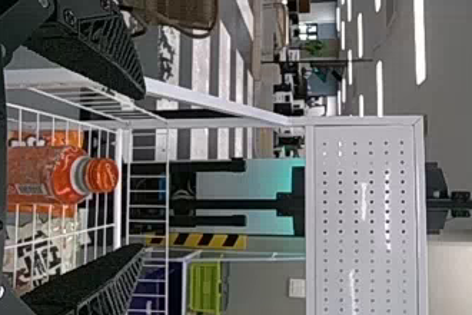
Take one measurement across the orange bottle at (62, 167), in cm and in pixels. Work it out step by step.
Actual size: about 6.2 cm
Edge pixels: (62, 146), (62, 204)
Size in pixels = 204 - 146 = 58 px
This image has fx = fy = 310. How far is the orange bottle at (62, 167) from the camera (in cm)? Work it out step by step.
Depth = focal length * actual size / size in pixels = 310 * 6.2 / 58 = 33.1 cm
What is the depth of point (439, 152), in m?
3.283
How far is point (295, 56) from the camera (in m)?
7.401
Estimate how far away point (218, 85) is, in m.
4.151
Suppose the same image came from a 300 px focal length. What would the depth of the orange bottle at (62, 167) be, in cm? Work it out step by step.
Depth = focal length * actual size / size in pixels = 300 * 6.2 / 58 = 32.1 cm
